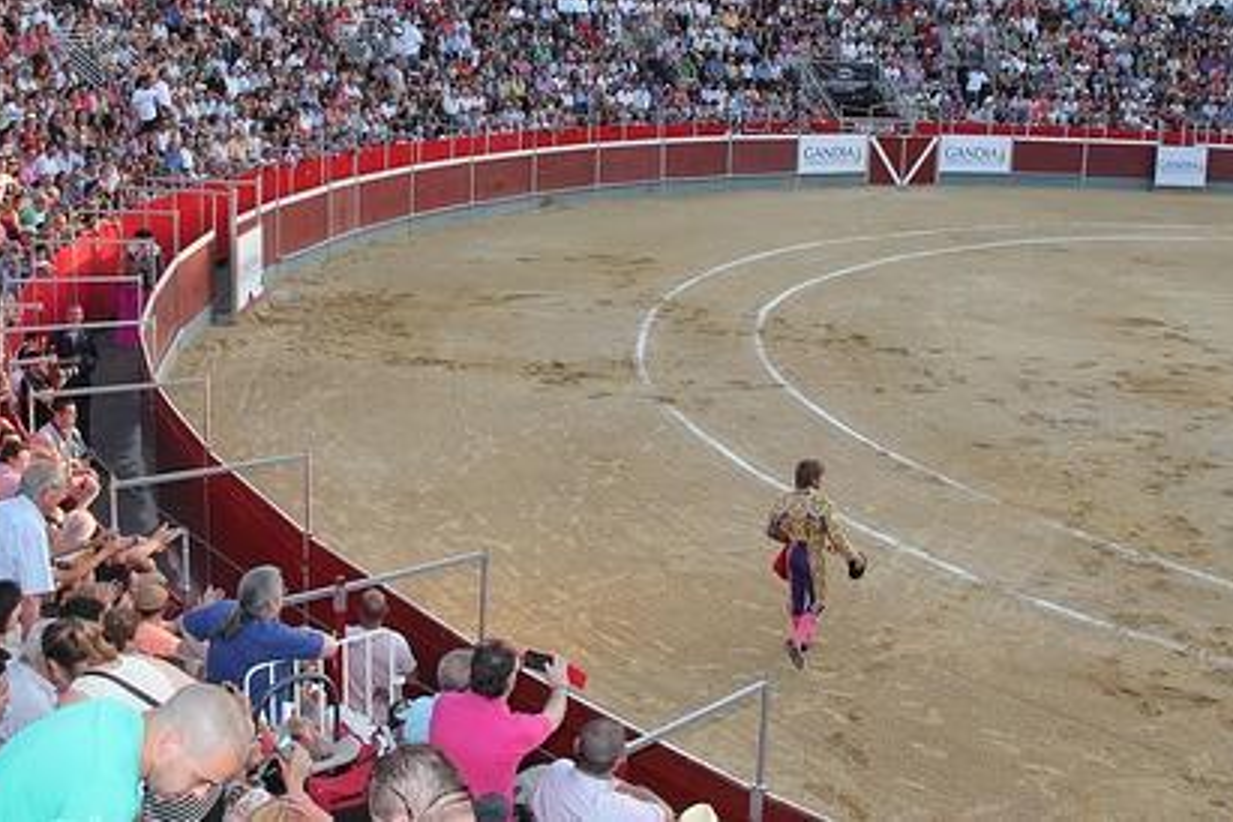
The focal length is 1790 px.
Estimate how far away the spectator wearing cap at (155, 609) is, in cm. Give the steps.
Edge pixels: (154, 573), (158, 658)
True span ≈ 32.7 cm
Apparent span = √((158 − 154)² + (658 − 573)²) = 85 px
Depth = focal length × true span / apparent span = 1790 × 32.7 / 85 = 688.6 cm
